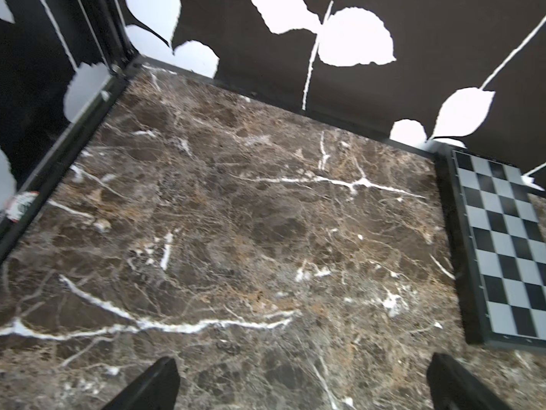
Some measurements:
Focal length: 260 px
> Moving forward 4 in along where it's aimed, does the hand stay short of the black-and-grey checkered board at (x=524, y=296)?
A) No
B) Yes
B) Yes
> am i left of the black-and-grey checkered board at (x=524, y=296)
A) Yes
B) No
A) Yes
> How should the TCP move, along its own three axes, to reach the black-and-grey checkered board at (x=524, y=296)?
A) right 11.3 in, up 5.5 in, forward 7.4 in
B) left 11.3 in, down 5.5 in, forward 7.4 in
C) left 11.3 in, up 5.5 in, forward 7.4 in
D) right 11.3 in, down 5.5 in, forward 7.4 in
D) right 11.3 in, down 5.5 in, forward 7.4 in
